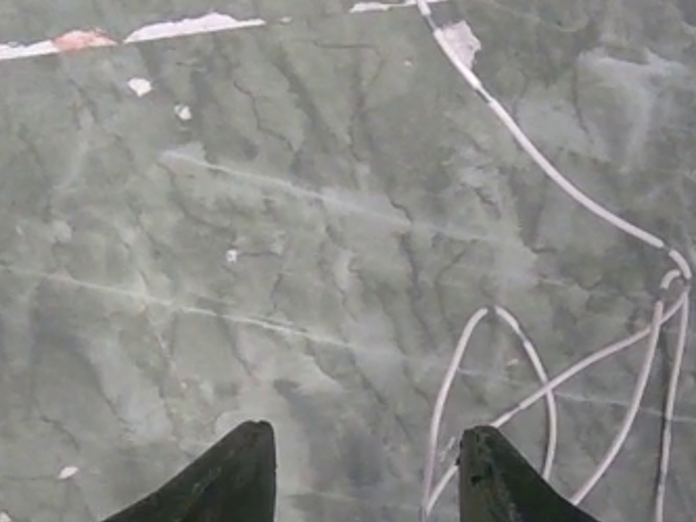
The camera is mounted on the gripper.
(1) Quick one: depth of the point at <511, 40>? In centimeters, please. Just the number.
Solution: 17.6
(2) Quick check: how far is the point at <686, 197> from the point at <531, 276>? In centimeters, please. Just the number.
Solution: 3.6
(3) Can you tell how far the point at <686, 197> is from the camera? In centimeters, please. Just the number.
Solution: 18.8
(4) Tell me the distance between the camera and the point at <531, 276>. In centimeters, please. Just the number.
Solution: 18.9
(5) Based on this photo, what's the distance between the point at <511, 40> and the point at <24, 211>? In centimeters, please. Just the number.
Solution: 9.8
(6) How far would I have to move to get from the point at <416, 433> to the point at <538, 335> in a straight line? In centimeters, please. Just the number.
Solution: 3.4
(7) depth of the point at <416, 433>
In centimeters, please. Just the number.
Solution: 19.7
